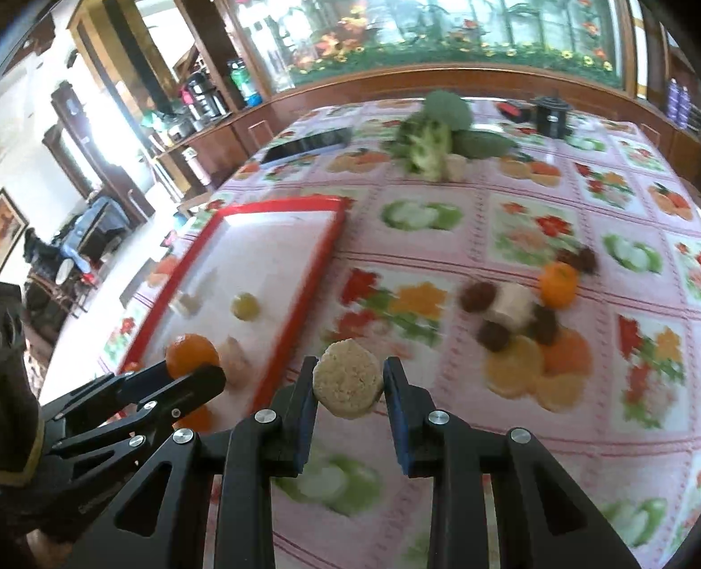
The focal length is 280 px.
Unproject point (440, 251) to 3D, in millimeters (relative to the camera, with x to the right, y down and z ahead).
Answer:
(79, -30, 231)

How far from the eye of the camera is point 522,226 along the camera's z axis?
0.221m

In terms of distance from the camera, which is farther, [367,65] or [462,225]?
[367,65]

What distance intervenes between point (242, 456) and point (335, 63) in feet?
4.635

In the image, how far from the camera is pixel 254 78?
3.481 ft

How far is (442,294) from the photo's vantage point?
8.09 inches

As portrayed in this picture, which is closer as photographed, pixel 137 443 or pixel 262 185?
pixel 137 443

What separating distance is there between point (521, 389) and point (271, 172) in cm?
46.3

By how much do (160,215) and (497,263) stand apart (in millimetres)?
3659

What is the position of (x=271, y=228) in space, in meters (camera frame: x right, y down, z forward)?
(-0.096, -0.069, 0.323)

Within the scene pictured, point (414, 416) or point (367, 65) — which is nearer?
point (414, 416)

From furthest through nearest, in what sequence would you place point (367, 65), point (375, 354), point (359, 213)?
point (367, 65) > point (359, 213) > point (375, 354)

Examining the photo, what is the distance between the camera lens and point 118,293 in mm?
2017

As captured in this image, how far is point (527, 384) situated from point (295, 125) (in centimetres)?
65.2

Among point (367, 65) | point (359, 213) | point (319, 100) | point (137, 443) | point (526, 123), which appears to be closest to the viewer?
point (137, 443)

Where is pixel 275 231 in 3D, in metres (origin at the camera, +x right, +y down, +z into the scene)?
(-0.089, -0.063, 0.315)

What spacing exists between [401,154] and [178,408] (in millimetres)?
349

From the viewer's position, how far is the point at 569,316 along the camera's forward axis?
0.525 ft

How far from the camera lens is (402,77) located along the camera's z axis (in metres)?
0.906

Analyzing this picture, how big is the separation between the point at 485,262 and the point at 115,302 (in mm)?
2965

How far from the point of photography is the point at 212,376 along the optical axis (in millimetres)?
127

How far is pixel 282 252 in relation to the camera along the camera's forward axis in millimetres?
288

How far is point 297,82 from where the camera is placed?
43.20 inches
